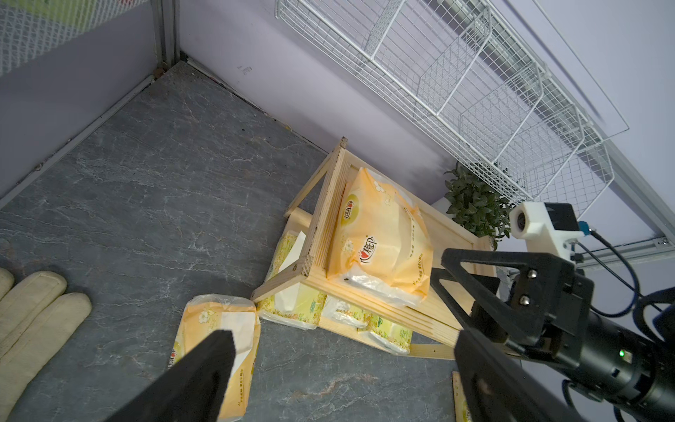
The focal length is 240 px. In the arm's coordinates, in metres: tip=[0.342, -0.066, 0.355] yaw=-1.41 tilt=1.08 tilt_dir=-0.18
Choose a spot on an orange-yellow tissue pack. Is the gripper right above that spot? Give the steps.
Orange-yellow tissue pack: at (383, 251)
Where the gripper would land: (220, 348)
Offset right in the picture ≈ 0.092 m
Offset up in the picture ≈ 0.074 m
Picture right, in the arm's axes = (cos(yaw), sin(yaw)) = (cos(-1.41), sin(-1.41)) = (0.160, -0.987)
Picture up, in the arm's axes = (-sin(yaw), cos(yaw)) = (0.987, 0.160)
Move = offset right × picture right + offset up × picture up = 0.092 × (0.160, -0.987) + 0.074 × (0.987, 0.160) = (0.088, -0.079) m
Target = tip + move = (0.342, -0.066) + (0.088, -0.079) = (0.430, -0.145) m
Length of the move = √(0.088² + (-0.079)²) = 0.118 m
Lined up (within 0.02 m)? 0.118 ≥ 0.02, so no
